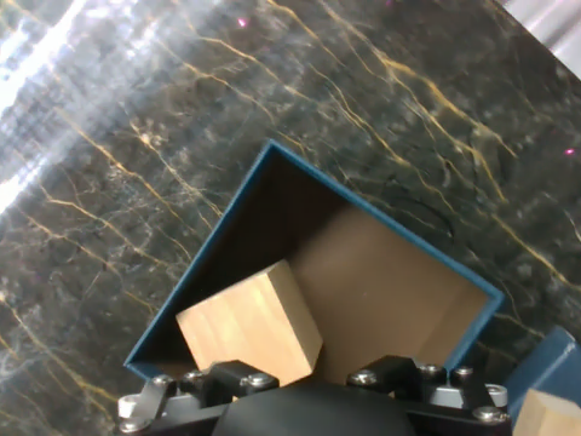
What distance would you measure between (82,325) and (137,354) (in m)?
0.090

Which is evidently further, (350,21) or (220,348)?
(350,21)

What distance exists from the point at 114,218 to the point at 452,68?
0.786ft

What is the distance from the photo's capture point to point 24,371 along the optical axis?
381 mm

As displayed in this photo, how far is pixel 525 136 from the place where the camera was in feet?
1.103

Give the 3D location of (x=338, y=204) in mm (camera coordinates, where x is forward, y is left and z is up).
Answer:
(349, -31, 9)

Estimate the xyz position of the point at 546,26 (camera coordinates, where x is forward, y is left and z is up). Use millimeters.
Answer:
(332, -159, 119)

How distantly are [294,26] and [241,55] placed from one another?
0.039 m

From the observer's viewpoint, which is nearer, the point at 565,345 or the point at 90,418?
the point at 565,345

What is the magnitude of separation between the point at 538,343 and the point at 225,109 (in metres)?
0.249

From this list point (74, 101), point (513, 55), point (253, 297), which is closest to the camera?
point (253, 297)

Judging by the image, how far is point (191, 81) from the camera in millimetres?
359

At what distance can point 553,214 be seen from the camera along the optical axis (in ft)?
1.103

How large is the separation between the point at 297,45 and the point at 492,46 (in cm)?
12.3

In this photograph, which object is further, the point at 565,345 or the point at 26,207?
the point at 26,207

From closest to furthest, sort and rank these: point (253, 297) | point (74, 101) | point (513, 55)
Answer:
point (253, 297)
point (513, 55)
point (74, 101)

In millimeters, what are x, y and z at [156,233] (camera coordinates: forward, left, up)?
(367, 88, -10)

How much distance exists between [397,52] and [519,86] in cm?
7.9

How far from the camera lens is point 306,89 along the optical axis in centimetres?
35.1

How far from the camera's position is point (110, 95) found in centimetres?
36.6

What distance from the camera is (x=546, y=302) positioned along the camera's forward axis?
339 mm

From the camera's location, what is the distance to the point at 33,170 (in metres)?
0.374

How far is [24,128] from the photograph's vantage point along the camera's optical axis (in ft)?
1.226
